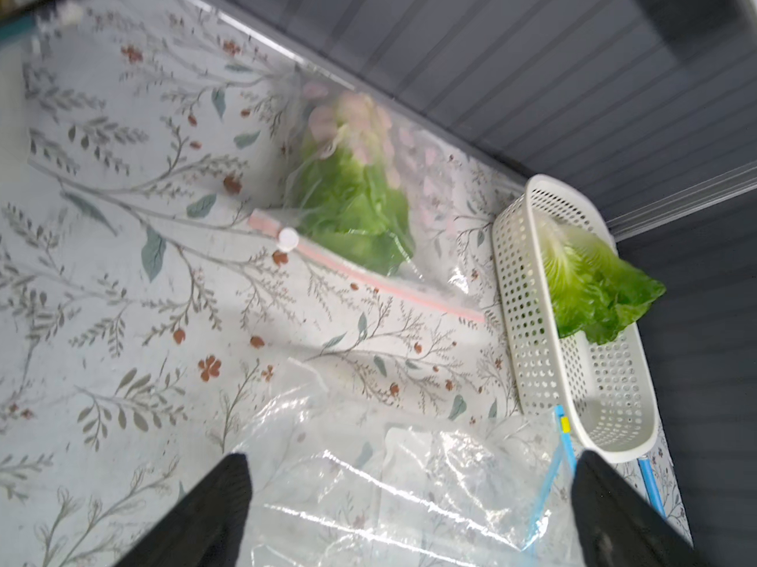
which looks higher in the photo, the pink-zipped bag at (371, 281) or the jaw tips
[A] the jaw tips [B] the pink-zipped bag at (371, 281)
[B] the pink-zipped bag at (371, 281)
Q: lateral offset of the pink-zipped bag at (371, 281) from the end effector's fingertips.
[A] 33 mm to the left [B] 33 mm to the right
[A] 33 mm to the left
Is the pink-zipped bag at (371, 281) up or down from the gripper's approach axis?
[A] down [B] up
[A] down
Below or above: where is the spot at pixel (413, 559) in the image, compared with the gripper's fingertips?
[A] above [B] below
[B] below
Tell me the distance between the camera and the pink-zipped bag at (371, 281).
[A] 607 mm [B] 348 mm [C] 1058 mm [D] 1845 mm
[B] 348 mm
